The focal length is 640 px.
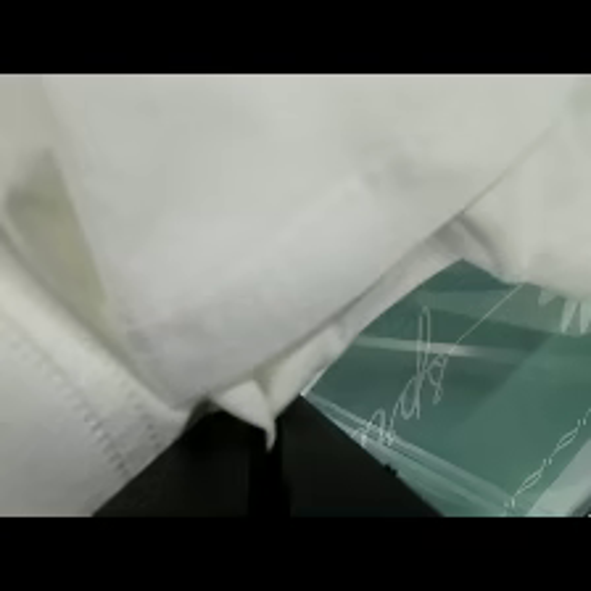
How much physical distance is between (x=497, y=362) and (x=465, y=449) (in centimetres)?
4.1

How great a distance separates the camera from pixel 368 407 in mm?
234

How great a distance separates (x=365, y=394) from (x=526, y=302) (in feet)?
0.334

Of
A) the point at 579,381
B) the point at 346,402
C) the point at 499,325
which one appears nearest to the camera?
the point at 346,402

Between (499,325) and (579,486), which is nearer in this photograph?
(499,325)

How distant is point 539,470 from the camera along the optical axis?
33.4 centimetres

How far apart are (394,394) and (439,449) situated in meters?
0.045

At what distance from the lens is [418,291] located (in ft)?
0.778

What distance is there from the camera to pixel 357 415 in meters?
0.232

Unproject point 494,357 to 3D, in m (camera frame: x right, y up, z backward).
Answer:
(0.097, -0.023, -0.280)

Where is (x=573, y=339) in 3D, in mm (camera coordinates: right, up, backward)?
(153, -17, -324)

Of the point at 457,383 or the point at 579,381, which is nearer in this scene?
the point at 457,383

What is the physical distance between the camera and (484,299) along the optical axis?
265 mm

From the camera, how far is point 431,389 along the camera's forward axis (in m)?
0.256

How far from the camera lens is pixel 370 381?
232mm

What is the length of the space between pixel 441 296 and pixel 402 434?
5.6 centimetres

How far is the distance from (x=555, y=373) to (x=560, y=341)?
0.055ft

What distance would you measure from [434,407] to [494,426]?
0.169ft

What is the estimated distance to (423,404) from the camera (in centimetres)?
25.5

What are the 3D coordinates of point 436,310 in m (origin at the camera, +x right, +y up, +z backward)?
(0.063, -0.002, -0.247)

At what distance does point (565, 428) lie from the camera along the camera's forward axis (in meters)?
0.343

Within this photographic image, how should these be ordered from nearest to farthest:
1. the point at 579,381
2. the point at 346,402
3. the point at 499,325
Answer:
the point at 346,402 → the point at 499,325 → the point at 579,381

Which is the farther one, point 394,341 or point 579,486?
point 579,486
